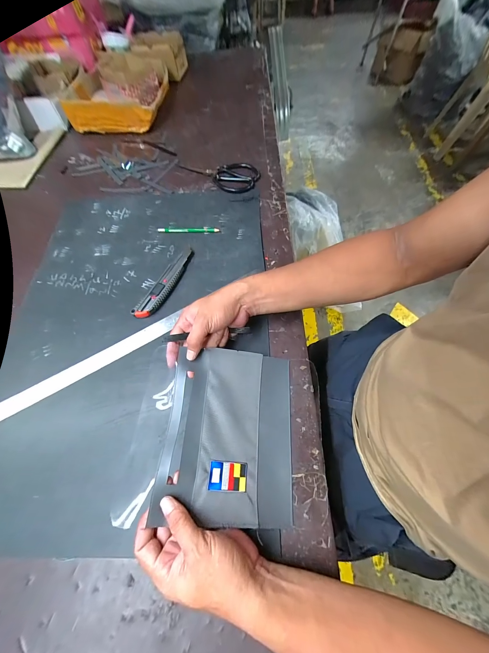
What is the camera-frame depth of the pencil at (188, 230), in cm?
53.1
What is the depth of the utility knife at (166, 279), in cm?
46.8
